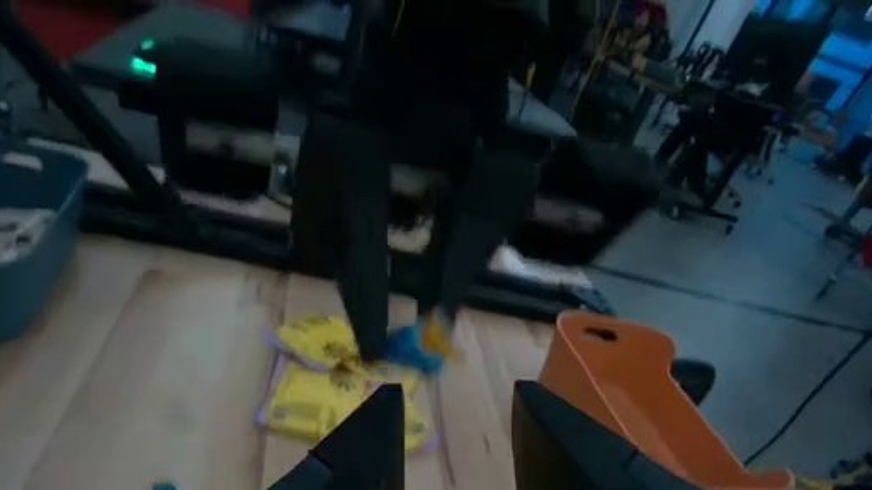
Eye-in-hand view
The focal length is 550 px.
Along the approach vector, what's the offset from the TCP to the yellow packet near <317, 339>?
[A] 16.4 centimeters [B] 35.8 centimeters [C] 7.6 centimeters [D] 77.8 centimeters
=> B
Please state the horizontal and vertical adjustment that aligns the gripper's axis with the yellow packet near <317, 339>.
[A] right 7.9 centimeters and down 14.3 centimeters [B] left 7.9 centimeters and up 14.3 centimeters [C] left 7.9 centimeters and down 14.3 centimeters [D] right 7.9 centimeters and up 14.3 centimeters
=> C
